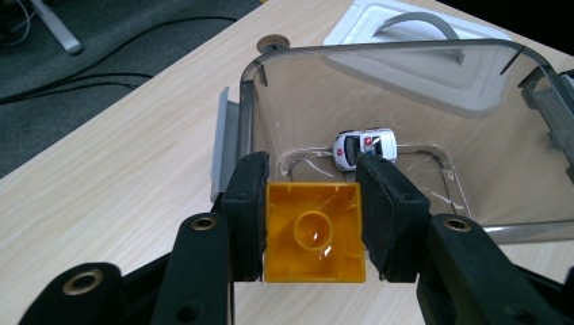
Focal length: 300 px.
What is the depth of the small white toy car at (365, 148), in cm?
29.5
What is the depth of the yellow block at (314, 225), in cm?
9.3
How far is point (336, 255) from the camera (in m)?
0.09
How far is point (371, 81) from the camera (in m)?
0.27
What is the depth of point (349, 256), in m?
0.09
